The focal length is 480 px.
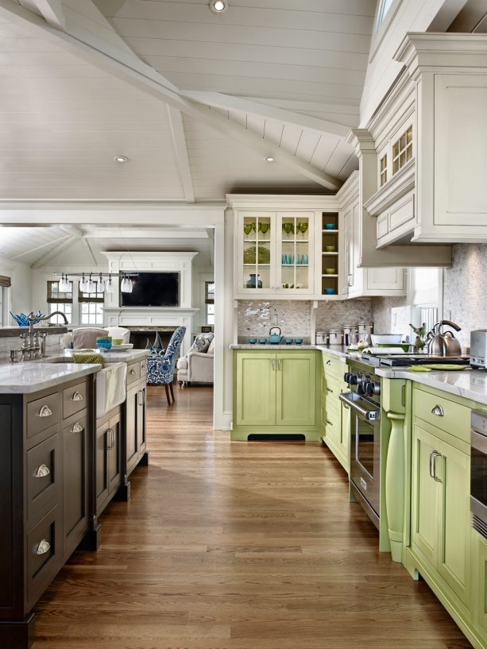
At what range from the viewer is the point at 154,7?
8.95 ft

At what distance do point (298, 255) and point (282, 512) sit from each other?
2894 mm

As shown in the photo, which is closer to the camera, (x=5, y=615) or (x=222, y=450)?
(x=5, y=615)

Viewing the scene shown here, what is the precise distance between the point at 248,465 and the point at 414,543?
1898 mm

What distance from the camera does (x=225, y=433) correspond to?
5066mm

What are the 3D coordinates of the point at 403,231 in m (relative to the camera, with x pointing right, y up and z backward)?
(0.90, 0.52, -2.67)

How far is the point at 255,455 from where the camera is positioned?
4215mm

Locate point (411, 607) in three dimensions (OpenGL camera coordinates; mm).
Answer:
(680, -1142, -1933)

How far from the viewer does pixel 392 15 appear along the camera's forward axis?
2.65 meters

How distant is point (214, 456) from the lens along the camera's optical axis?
415 cm

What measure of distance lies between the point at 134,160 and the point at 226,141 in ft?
2.86

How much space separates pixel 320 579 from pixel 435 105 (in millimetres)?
2259

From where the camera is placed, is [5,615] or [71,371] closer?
[5,615]

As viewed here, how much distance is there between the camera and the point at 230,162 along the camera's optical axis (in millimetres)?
4539

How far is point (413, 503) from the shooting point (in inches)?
86.0

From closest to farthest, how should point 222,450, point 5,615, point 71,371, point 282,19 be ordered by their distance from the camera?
point 5,615 → point 71,371 → point 282,19 → point 222,450

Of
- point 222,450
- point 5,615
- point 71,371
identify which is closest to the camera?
point 5,615

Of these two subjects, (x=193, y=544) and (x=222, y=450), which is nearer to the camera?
(x=193, y=544)

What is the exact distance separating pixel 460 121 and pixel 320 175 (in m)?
2.48

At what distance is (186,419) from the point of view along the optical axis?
18.9ft

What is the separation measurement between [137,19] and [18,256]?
859 cm

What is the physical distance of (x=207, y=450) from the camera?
4.36m

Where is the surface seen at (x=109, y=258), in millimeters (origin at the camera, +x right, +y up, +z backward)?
(-3043, 1494, -10852)
